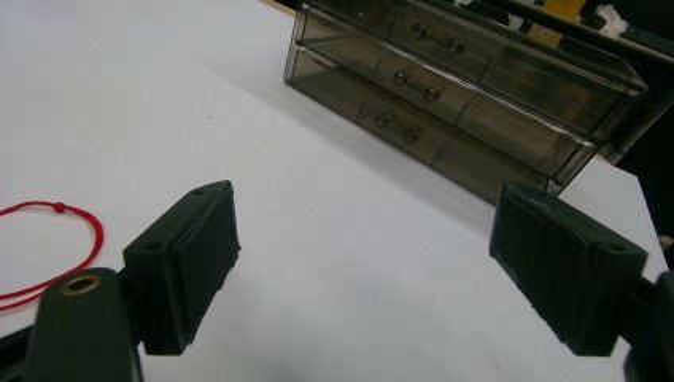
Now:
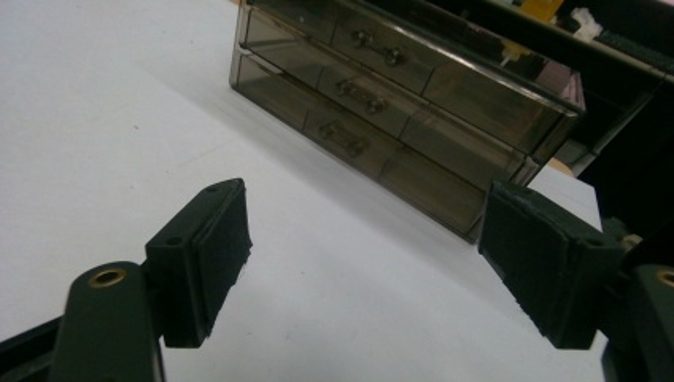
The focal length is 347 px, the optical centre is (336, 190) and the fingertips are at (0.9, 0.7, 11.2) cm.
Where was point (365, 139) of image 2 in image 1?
[419, 127]
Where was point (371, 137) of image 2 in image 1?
[425, 125]
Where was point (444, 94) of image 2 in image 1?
[502, 80]
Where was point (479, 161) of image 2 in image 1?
[535, 144]
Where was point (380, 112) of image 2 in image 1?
[437, 99]
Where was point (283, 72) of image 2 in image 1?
[339, 66]
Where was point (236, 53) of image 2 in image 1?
[291, 50]
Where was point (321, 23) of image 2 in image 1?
[380, 17]
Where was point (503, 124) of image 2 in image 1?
[562, 106]
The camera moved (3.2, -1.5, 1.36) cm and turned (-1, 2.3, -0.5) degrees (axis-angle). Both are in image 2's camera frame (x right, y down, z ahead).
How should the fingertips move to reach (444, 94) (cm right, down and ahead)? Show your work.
In image 1: (502, 80)
Lens distortion: small
Without the rotation = (502, 80) rotated by (1, -2.3, 0.5) degrees = (487, 77)
Shift in x = 487 - 444 = 43 px
Pixels from centre = 487 - 336 = 151 px
Depth = (focal length * move right - pixels from centre * move ahead) / shift = (347 * 3.2 - 151 * 1.36) / 43 = (1110.4 - 205.36) / 43 = 905.04 / 43 = 21.0 cm
Right of the camera = (x - centre x) * depth / focal length = (444 - 336) * 21.0 / 347 = 6.5 cm
Down from the camera = (y - centre y) * depth / focal length = (94 - 190) * 21.0 / 347 = -5.8 cm
Offset = (right, down, depth) - fingertips = (6.5, -5.8, 21.0) - (0.9, 0.7, 11.2) = (5.6, -6.5, 9.8) cm
Between the fingers? no
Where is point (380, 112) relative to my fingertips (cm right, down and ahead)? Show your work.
In image 1: (437, 99)
Lens distortion: small
Without the rotation = (437, 99) rotated by (1, -2.3, 0.5) degrees = (423, 94)
Shift in x = 423 - 380 = 43 px
Pixels from centre = 423 - 336 = 87 px
Depth = (focal length * move right - pixels from centre * move ahead) / shift = (347 * 3.2 - 87 * 1.36) / 43 = (1110.4 - 118.32) / 43 = 992.08 / 43 = 23.1 cm
Right of the camera = (x - centre x) * depth / focal length = (380 - 336) * 23.1 / 347 = 2.9 cm
Down from the camera = (y - centre y) * depth / focal length = (112 - 190) * 23.1 / 347 = -5.2 cm
Offset = (right, down, depth) - fingertips = (2.9, -5.2, 23.1) - (0.9, 0.7, 11.2) = (2.0, -5.9, 11.9) cm
Between the fingers? no
